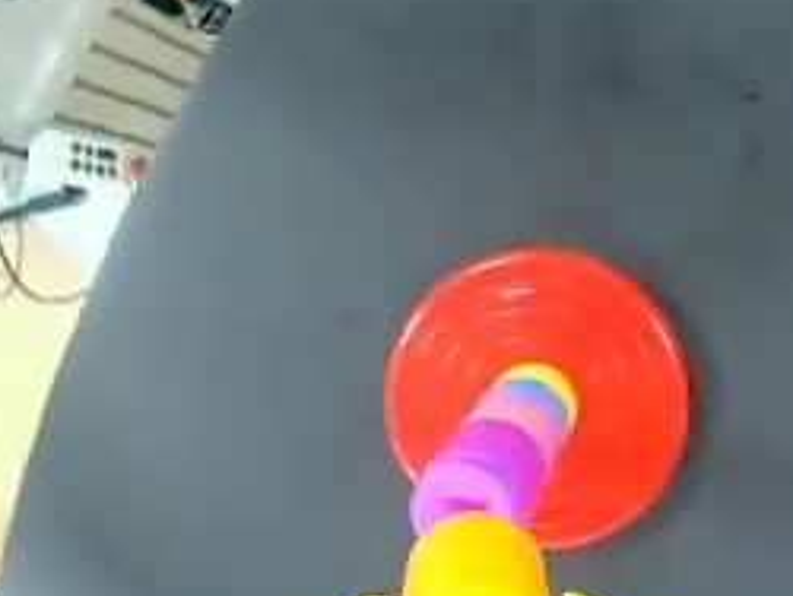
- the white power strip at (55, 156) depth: 50.1 centimetres
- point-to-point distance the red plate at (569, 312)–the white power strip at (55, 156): 49.8 centimetres
